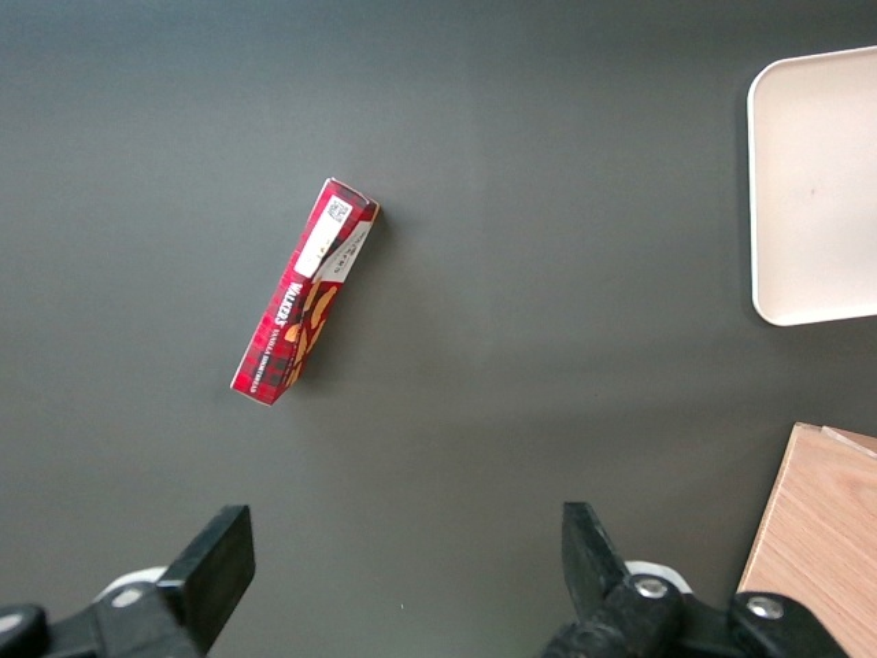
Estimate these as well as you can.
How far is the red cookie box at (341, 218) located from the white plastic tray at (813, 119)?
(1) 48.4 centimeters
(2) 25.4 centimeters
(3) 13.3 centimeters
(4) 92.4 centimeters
(1)
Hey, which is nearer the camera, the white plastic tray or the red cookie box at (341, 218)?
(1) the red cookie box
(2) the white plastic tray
(1)
